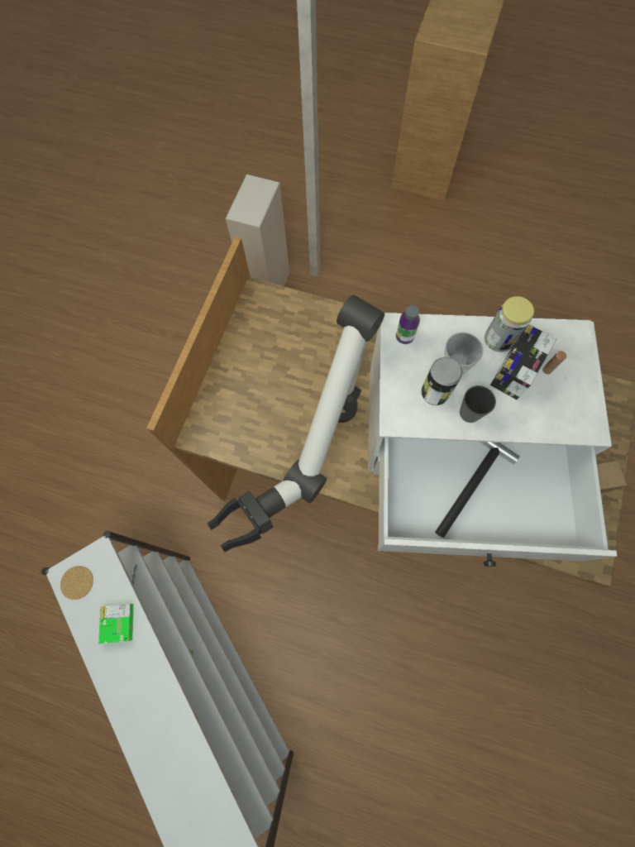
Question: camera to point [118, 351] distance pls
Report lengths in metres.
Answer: 2.50 m

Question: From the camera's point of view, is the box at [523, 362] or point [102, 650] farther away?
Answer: point [102, 650]

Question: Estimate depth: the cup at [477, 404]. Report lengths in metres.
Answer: 1.14 m

